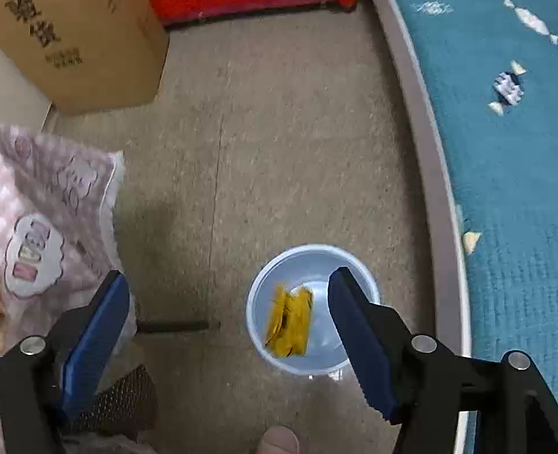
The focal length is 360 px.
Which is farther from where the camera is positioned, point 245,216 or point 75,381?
point 245,216

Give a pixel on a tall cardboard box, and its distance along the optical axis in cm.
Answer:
(60,1), 69.5 cm

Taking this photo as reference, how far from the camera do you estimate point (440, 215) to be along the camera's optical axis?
57.9 centimetres

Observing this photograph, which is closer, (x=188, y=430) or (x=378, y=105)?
(x=188, y=430)

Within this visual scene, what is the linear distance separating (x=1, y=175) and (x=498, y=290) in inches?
25.47

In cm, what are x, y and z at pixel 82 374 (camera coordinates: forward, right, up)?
(7.1, -4.5, -3.7)

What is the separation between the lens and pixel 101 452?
49.9 cm

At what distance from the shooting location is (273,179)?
3.360ft

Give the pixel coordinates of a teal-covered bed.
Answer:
[544,151]

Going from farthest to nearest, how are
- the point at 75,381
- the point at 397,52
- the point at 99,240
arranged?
1. the point at 397,52
2. the point at 99,240
3. the point at 75,381

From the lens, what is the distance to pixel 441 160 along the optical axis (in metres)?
0.559

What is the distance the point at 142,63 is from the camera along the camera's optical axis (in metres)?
1.054

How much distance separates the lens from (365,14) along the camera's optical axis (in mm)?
1194

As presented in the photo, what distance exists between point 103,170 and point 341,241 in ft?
2.041

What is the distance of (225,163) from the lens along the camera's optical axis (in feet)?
3.468

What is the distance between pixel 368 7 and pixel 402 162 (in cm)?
71.1

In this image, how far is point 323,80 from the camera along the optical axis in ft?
3.663

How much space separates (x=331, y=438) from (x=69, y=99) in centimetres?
140.6

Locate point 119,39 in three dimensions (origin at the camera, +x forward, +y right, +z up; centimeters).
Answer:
(89.5, -47.8, 56.8)
